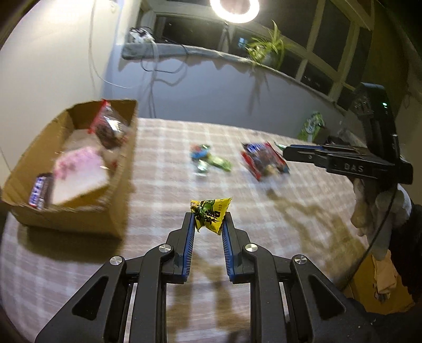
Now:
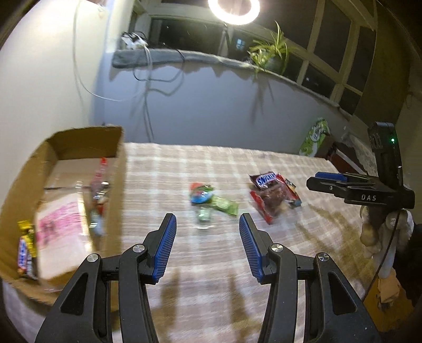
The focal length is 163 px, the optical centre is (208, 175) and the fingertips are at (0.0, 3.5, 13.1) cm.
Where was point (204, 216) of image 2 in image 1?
[201, 168]
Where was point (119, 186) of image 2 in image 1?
[131, 146]
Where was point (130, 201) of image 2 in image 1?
[139, 156]
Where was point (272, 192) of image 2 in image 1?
[260, 153]
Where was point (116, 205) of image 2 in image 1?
[128, 158]
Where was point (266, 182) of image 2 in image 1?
[256, 149]
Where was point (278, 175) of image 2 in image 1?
[267, 144]
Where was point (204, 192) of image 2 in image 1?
[202, 149]
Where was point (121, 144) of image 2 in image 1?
[135, 114]
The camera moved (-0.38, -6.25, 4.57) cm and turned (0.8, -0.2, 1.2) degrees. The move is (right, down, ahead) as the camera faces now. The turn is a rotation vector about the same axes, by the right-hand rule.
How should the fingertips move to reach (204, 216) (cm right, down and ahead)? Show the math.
Match in image 1: (201, 168)
Lens distortion: small
Without the rotation = (201, 168) rotated by (-0.8, 0.2, -1.2) degrees = (201, 170)
Shift in y = 170 − 216 = -46 px
Pixels from centre = 170 − 175 = -5 px
Depth = (focal length × move down − pixels from centre × move ahead) / shift = (163 × (-6.25) − (-5) × 4.57) / (-46) = (-1018.75 − (-22.85)) / (-46) = -995.9 / (-46) = 21.6 cm
Right of the camera ≈ -0.6 cm
Down from the camera ≈ 5.6 cm
Offset = (right, down, depth) − fingertips = (-0.6, 5.6, 21.6) − (0.0, 3.5, 13.1) = (-0.6, 2.1, 8.5) cm
If I closed now, would that point be between the fingertips? no
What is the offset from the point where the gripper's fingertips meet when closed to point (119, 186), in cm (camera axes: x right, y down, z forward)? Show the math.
Match in image 1: (131, 146)
Lens distortion: too large to triangulate
Depth ≈ 18.8 cm
Right of the camera ≈ -11.4 cm
Down from the camera ≈ 1.5 cm
Offset = (right, down, depth) − fingertips = (-11.4, 1.5, 18.8) − (0.0, 3.5, 13.1) = (-11.4, -2.0, 5.7) cm
If I closed now, would that point be between the fingertips? no
